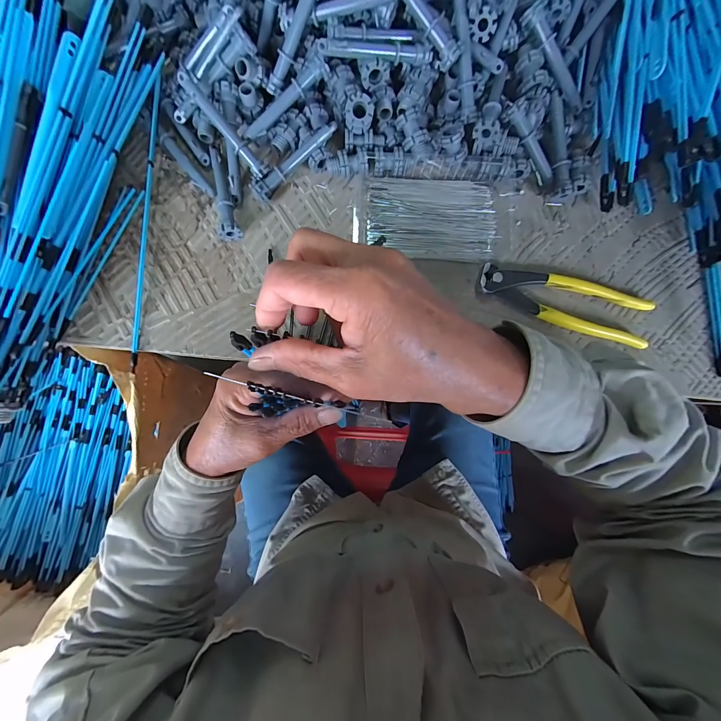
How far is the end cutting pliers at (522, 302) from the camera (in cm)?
31.7
